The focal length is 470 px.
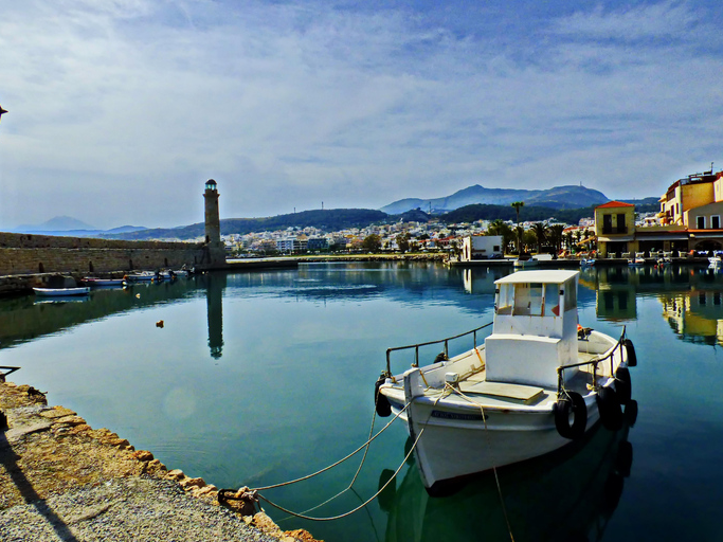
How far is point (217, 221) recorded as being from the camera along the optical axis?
67.8 m

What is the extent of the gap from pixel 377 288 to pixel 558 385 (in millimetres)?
34515

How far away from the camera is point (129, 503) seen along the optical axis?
4.47 meters

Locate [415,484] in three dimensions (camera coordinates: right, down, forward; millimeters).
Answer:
(803, 3193, 7063)

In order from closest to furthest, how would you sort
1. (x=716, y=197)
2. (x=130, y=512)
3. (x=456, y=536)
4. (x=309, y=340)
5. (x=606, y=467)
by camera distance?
(x=130, y=512) < (x=456, y=536) < (x=606, y=467) < (x=309, y=340) < (x=716, y=197)

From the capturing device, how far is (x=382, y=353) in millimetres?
15755

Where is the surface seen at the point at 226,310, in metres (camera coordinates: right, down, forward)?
(-8.44, 2.48, 29.12)

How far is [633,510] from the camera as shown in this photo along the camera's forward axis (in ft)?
20.6

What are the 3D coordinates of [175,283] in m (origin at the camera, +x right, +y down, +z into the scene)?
(-20.34, 1.35, 50.90)

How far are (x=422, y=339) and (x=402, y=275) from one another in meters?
39.3

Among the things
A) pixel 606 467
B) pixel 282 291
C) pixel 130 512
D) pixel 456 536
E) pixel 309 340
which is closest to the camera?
pixel 130 512

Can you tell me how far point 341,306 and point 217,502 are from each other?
24.3 metres

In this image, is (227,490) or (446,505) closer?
(227,490)

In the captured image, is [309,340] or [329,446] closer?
[329,446]

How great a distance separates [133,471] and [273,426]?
4.54m

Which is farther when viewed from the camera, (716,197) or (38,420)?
(716,197)

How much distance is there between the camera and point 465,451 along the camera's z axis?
6437 millimetres

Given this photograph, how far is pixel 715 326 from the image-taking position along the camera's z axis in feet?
63.4

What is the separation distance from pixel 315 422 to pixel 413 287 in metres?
32.0

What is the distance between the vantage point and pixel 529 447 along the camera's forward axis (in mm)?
6722

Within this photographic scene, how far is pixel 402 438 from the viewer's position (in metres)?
8.68

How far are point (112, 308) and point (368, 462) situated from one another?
87.4 feet

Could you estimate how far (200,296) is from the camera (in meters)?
37.2
